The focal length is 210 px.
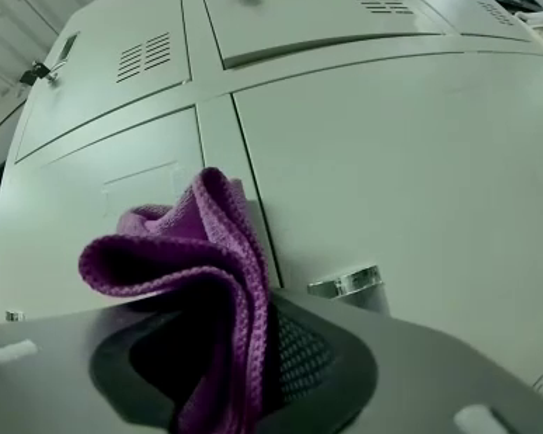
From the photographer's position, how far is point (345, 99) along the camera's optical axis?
0.473ft

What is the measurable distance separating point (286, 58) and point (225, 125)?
0.09 metres

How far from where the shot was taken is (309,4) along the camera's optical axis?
0.17 m

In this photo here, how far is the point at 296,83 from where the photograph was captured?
0.486 ft

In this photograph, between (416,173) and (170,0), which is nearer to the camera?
(416,173)

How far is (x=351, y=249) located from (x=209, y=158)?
0.359ft

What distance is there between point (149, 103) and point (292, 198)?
151mm

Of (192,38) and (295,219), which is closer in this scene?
(295,219)

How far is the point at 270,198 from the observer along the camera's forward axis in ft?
0.44

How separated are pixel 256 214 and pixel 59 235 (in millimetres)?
173

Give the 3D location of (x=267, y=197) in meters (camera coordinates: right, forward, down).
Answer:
(-0.003, 0.133, -0.012)

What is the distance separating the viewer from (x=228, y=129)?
143 mm

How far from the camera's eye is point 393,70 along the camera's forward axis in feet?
0.49

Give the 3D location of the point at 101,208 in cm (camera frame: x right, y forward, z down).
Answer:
(-13.2, 13.6, -0.2)

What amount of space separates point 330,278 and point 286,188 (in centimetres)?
6.0

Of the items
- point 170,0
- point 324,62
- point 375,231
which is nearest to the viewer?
point 375,231

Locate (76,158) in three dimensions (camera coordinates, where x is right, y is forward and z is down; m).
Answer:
(-0.184, 0.146, -0.050)

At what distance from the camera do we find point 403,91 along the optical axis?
14.4cm

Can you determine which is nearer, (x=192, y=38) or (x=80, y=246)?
(x=80, y=246)

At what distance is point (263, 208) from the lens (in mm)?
132

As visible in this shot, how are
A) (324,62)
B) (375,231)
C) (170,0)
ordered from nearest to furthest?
(375,231) < (324,62) < (170,0)

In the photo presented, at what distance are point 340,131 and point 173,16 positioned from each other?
0.860 feet

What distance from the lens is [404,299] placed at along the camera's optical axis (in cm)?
11.9
